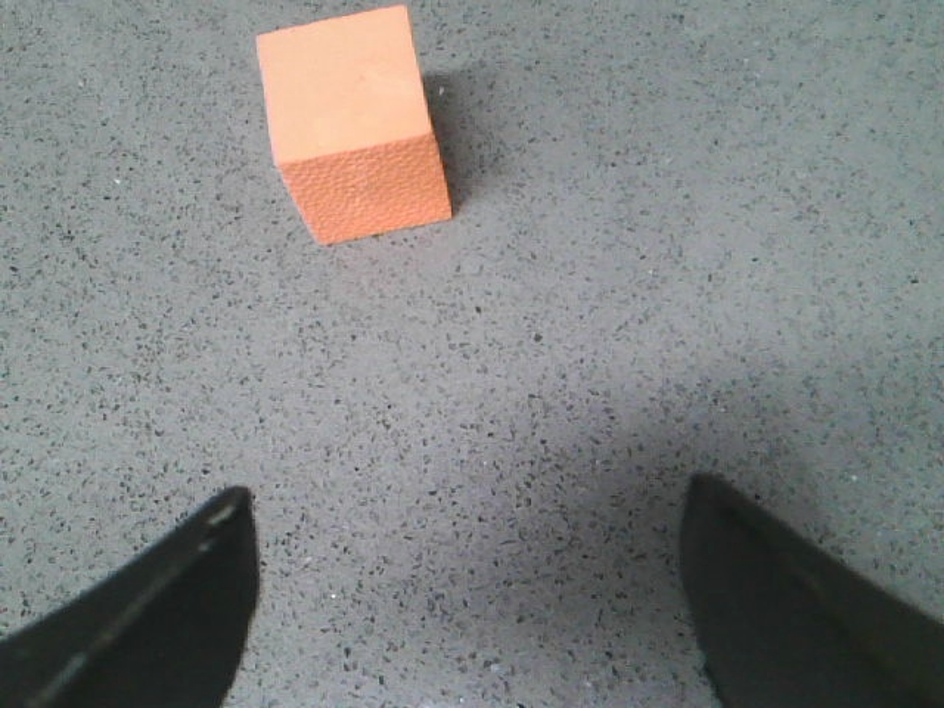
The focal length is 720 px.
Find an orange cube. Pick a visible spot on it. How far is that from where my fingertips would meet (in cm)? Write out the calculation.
Where the fingertips would meet: pixel (485, 536), depth: about 11.7 cm
Orange cube: pixel (356, 151), depth: about 26.1 cm
Forward = object depth - fingertip depth = 26.1 - 11.7 = 14.4 cm
Right of the fingertips: about -4.3 cm
Down from the fingertips: about -9.9 cm
Total distance = sqrt(forward^2 + right^2 + down^2) = sqrt(14.4^2 + (-4.3)^2 + (-9.9)^2) = 18.0 cm
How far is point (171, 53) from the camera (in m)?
0.36
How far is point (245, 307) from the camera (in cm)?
30.6
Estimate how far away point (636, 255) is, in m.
0.30
